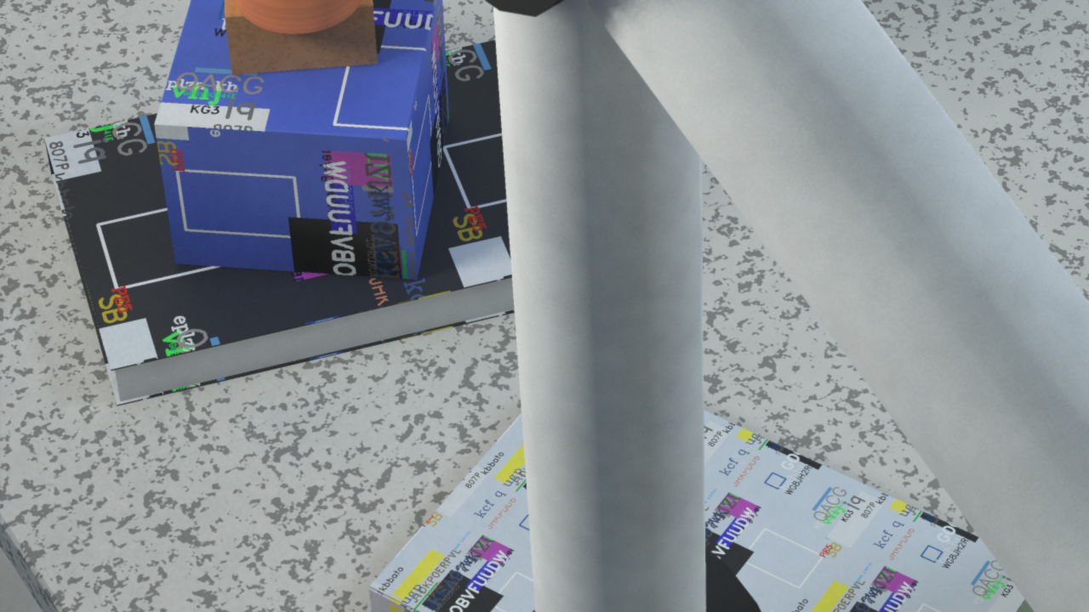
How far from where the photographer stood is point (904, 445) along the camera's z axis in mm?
1452

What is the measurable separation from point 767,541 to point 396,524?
6.82 inches

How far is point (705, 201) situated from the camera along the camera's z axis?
1.57m

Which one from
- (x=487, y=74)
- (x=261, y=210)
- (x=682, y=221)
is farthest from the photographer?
(x=487, y=74)

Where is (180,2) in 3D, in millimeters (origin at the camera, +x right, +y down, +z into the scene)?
(-195, -163, 1683)

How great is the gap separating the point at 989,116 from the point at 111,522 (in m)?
0.50

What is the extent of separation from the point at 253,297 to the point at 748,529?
0.28 m

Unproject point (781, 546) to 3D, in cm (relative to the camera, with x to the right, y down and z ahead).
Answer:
(10.4, 10.6, 137.0)

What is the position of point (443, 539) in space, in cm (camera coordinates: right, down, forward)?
(-4.4, 10.3, 137.8)

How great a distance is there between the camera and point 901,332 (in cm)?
82.0

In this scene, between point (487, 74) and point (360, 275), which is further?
point (487, 74)

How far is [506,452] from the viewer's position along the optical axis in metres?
1.41

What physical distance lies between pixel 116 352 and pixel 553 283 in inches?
21.37

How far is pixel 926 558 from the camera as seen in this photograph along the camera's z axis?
1.36 m

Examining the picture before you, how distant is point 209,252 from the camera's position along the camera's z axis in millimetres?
1500

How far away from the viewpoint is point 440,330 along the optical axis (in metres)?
1.51

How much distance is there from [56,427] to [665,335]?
55.7cm

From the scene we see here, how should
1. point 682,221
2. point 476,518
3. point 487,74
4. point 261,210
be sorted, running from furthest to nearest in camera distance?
point 487,74
point 261,210
point 476,518
point 682,221

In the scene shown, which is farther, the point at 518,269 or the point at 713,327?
the point at 713,327

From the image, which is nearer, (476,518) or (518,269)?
(518,269)

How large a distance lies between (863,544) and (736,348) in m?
0.16

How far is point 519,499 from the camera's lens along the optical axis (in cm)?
139.3

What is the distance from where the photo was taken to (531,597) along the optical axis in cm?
135.4
